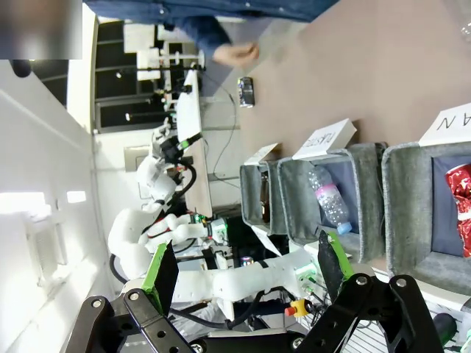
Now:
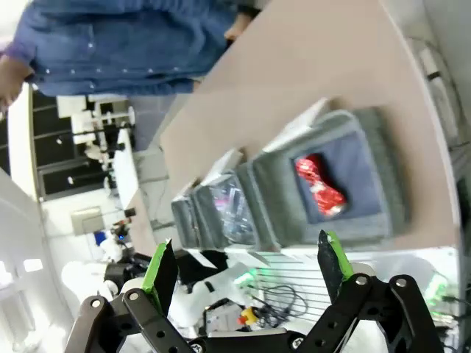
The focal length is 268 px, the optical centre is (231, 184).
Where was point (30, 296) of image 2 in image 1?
[67, 229]
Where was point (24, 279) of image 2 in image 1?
[64, 211]
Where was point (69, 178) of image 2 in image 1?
[127, 114]
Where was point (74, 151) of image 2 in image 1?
[136, 88]
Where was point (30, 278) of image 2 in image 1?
[70, 210]
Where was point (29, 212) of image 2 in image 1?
[80, 143]
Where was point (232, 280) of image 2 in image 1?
[294, 269]
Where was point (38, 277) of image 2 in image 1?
[79, 210]
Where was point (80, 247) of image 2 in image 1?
[130, 183]
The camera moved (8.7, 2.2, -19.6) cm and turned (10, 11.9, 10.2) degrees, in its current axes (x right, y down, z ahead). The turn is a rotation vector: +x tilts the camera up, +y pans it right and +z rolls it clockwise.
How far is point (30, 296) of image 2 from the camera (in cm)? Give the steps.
Match in image 1: (67, 229)
Lens distortion: too large to triangulate
Depth ~ 254.4 cm
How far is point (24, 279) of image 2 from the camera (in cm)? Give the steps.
Match in image 1: (64, 211)
Lens distortion: too large to triangulate
Depth ~ 259.6 cm
